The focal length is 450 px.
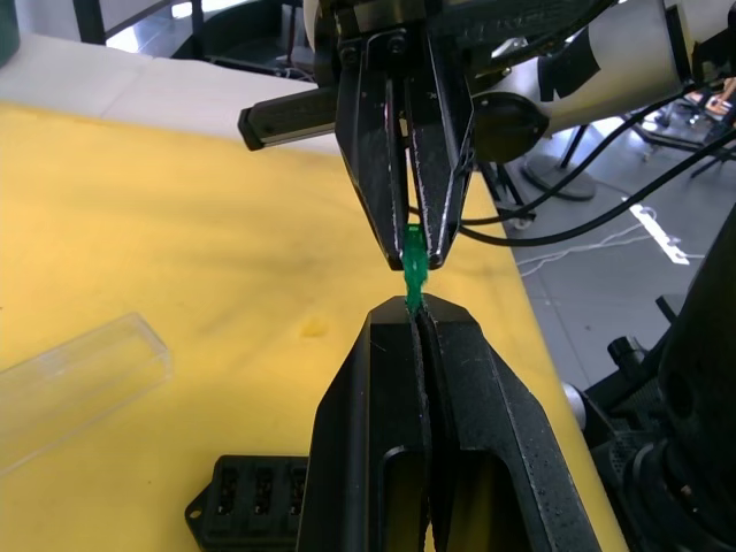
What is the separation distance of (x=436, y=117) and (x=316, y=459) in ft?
0.262

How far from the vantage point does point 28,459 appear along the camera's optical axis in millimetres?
210

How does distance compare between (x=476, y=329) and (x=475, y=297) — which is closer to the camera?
(x=476, y=329)

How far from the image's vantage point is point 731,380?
0.237m

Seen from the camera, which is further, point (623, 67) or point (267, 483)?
point (623, 67)

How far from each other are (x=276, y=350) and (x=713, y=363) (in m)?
0.250

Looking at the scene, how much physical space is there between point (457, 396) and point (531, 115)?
267mm

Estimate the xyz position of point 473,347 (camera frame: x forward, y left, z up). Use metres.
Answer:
(0.072, -0.017, -0.012)

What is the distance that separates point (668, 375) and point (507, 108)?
202mm

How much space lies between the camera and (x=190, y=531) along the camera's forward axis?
197mm

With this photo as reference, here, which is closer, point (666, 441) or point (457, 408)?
point (457, 408)

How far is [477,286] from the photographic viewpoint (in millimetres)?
349

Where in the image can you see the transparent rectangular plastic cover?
(71, 385)

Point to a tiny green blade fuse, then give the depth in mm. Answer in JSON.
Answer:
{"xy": [414, 266], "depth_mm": 94}

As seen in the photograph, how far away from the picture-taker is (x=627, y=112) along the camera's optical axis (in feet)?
0.915

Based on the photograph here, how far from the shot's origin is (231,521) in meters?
0.185

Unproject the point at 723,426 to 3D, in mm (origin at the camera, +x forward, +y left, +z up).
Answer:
(246, -198, -84)

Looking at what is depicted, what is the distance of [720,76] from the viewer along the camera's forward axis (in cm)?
24.0

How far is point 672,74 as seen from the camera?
0.827 feet
